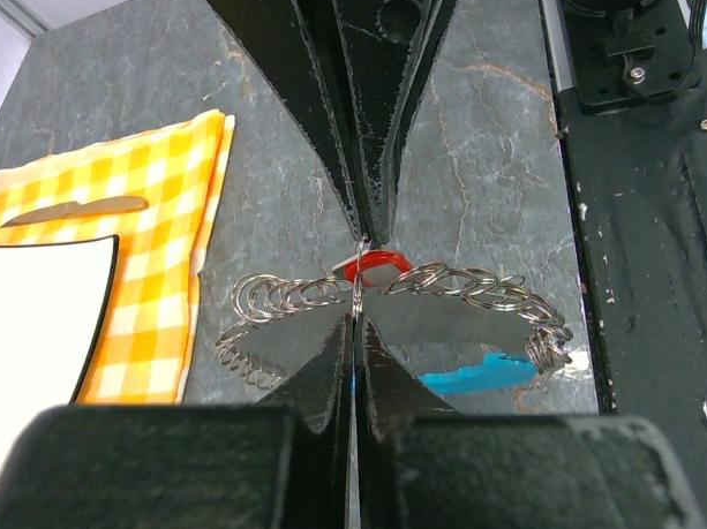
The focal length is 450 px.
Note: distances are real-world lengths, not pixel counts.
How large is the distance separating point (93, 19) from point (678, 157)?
0.733 m

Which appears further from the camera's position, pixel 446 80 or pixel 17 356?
pixel 17 356

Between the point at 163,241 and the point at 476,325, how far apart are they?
30.9 cm

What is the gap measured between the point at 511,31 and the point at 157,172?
338 millimetres

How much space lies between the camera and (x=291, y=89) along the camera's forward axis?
0.325 feet

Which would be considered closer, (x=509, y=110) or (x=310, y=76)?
(x=310, y=76)

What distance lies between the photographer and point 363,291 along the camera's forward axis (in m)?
0.153

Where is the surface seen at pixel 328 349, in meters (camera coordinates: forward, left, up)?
(0.113, 0.006, -0.021)

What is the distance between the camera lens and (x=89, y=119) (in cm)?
53.6

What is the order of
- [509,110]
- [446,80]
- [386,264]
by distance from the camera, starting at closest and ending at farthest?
[386,264] → [509,110] → [446,80]

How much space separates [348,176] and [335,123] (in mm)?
17

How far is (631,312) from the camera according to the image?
24.4cm

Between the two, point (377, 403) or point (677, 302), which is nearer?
point (377, 403)

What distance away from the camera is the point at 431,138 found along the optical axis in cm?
34.1

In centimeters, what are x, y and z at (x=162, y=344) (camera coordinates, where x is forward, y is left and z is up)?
(34.8, 14.7, -6.1)

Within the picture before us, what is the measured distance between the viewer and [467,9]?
38.2 cm

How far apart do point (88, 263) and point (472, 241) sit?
328 mm

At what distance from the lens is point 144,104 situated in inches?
19.87

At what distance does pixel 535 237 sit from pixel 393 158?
19.6 centimetres

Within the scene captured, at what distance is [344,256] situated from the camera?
0.328m

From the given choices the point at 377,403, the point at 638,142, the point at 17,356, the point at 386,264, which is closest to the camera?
the point at 377,403

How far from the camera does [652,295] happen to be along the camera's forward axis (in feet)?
0.797

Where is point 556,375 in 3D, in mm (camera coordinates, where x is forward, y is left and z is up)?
(246, -112, -61)
